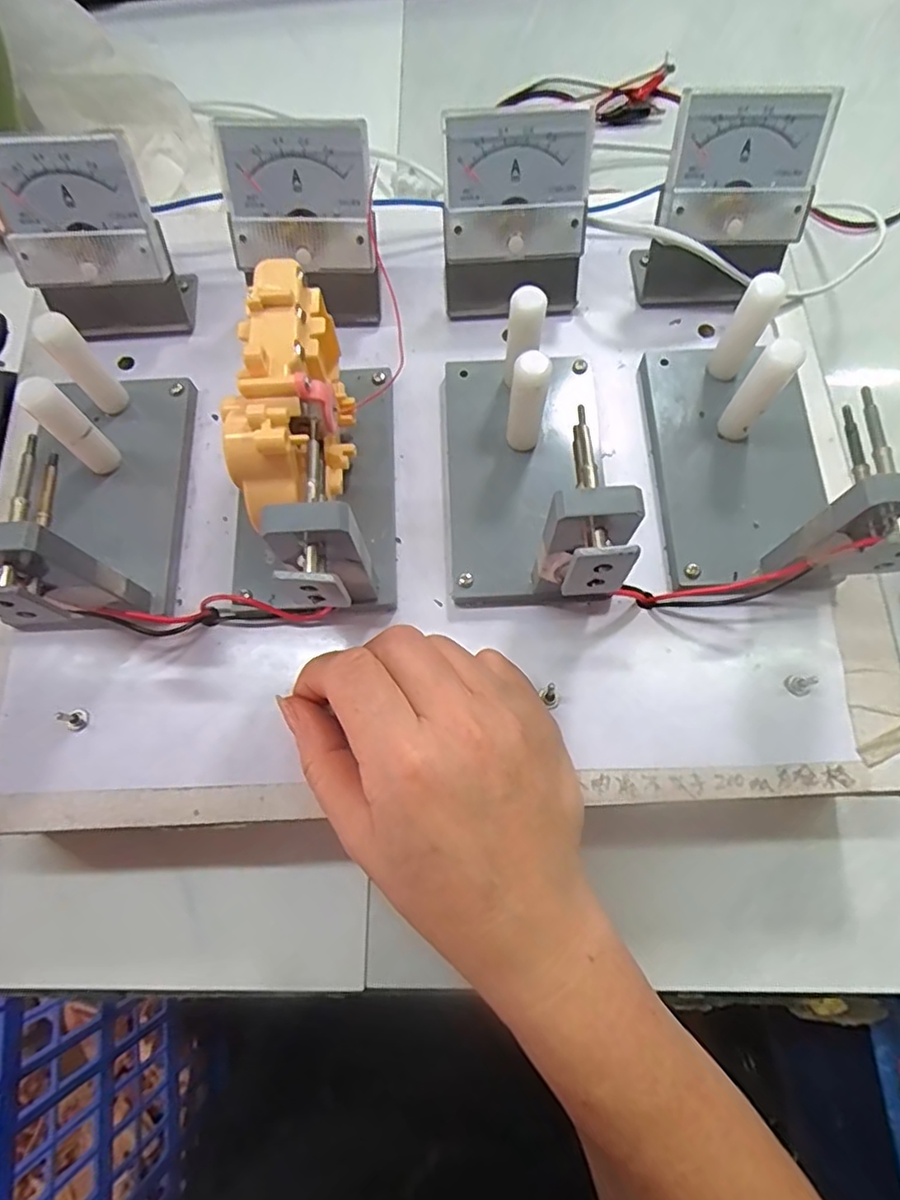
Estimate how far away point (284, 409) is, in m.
0.212
